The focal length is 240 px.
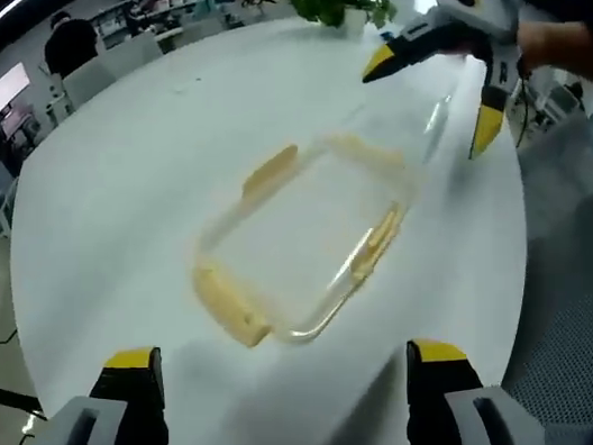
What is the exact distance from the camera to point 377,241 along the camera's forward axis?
0.172 meters

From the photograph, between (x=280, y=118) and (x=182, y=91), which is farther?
(x=182, y=91)

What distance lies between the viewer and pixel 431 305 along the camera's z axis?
5.61 inches

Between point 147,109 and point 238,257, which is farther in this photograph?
point 147,109

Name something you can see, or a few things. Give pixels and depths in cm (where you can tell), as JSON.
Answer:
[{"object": "white round table", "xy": [142, 170], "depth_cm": 23.6}, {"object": "clear plastic food container", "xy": [300, 237]}]

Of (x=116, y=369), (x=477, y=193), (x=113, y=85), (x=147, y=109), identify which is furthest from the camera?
(x=113, y=85)

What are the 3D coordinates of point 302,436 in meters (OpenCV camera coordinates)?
(0.006, 0.126, 0.098)

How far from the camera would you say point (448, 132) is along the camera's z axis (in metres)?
0.268

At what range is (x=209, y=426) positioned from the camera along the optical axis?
3.91 inches

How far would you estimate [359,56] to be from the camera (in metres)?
0.452

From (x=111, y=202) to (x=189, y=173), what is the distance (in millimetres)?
103

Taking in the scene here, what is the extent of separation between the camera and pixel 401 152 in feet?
0.768

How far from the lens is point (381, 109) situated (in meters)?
0.289

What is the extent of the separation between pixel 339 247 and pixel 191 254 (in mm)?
113

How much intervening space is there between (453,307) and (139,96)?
65.6 cm

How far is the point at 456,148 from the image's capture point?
245mm

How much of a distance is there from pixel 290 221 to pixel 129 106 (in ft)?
1.585

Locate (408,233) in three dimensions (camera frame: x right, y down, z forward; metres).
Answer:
(0.090, 0.008, 0.177)
